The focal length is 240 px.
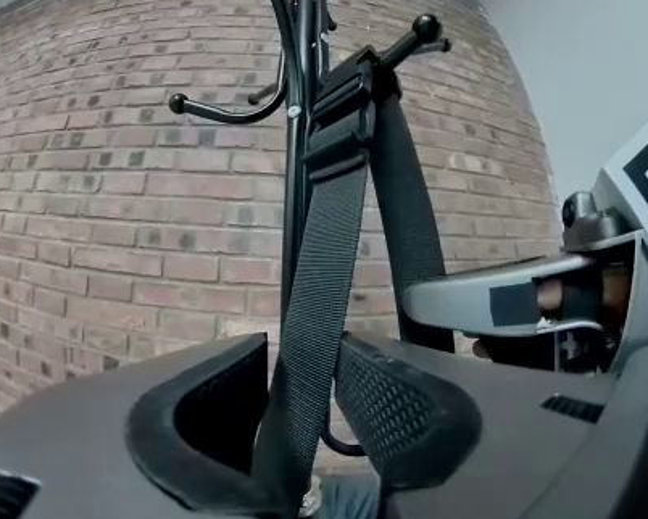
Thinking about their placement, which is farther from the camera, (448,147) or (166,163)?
(448,147)

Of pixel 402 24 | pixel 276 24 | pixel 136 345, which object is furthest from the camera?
pixel 402 24

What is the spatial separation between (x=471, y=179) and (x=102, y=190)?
0.931 m

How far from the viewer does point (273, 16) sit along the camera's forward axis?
0.500m

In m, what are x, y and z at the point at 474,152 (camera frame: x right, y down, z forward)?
(0.445, -0.293, 0.608)

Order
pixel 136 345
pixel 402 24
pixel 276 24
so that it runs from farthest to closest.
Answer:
pixel 402 24 → pixel 276 24 → pixel 136 345

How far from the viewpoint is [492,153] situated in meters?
0.625

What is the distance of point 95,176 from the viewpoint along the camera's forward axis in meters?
0.398

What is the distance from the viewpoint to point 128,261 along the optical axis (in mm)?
419

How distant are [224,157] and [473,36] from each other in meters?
1.120

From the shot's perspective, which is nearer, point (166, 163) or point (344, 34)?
point (166, 163)

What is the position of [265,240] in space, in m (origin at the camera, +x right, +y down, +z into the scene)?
(-0.119, -0.036, 0.481)

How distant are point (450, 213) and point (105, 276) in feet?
2.672

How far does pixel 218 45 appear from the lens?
0.464 meters

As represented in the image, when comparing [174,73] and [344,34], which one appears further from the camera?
[344,34]

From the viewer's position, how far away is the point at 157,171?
1.420ft

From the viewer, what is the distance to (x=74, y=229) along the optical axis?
0.388 meters

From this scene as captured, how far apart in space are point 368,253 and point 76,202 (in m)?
0.686

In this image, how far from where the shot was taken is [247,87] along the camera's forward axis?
478mm

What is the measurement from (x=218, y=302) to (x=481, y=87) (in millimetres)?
1031

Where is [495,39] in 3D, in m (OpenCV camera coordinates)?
(0.825, -0.948, 0.717)

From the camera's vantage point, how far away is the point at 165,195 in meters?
0.437

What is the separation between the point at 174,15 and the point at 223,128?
0.503 metres
